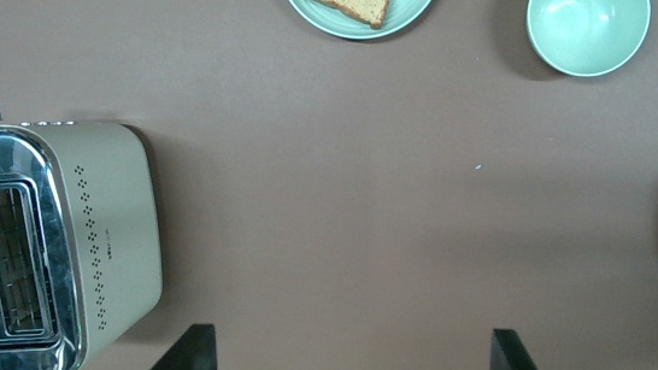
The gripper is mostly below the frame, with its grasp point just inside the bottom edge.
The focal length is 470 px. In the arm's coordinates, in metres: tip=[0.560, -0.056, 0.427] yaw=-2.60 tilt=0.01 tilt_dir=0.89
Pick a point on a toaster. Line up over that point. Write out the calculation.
Toaster: at (78, 274)
Spot straight below the gripper: (380, 195)
Error right in the picture ≈ -0.285 m
Error up in the picture ≈ -0.050 m
Picture right, in the arm's axes = (cos(yaw), sin(yaw)) = (cos(-2.60), sin(-2.60)) = (-0.857, -0.516)
Picture up, in the arm's axes = (-sin(yaw), cos(yaw)) = (0.516, -0.857)
Move = error right * picture right + error up * picture up = -0.285 * (-0.857, -0.516) + (-0.050) * (0.516, -0.857) = (0.218, 0.190) m
Goal = tip + move = (0.560, -0.056) + (0.218, 0.190) = (0.778, 0.134) m
Distance to move = sqrt(0.218^2 + 0.190^2) = 0.289 m
Lined up already (within 0.02 m)? 0.289 >= 0.02, so no
